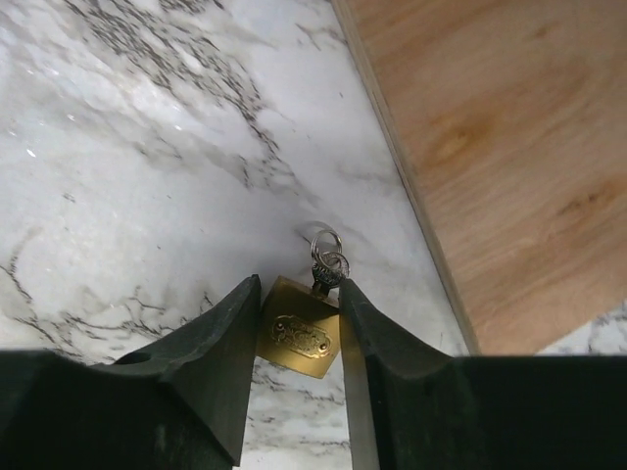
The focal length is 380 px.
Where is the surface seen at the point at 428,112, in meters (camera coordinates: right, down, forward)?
(0.040, -0.046, 0.137)

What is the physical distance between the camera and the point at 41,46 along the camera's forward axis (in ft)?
0.39

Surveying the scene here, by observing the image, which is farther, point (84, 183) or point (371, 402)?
point (84, 183)

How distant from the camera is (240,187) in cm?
14.2

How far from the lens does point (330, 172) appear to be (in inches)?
5.84

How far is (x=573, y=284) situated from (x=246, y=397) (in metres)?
0.15

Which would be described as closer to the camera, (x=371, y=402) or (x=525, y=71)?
(x=371, y=402)

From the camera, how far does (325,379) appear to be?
0.17 meters

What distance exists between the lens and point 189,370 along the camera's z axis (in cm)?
6.5

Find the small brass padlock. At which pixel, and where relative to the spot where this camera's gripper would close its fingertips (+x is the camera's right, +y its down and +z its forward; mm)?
(299, 340), offset (0, 20, -1)

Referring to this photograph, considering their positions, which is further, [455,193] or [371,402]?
[455,193]

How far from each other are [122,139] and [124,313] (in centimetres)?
6.4

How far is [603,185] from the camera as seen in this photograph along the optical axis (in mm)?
162

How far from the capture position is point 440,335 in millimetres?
178

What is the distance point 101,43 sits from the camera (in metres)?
0.12

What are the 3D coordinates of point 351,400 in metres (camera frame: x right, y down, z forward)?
(0.010, 0.044, 0.105)

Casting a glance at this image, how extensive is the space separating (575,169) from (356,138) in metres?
0.09

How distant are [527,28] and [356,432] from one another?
148 mm
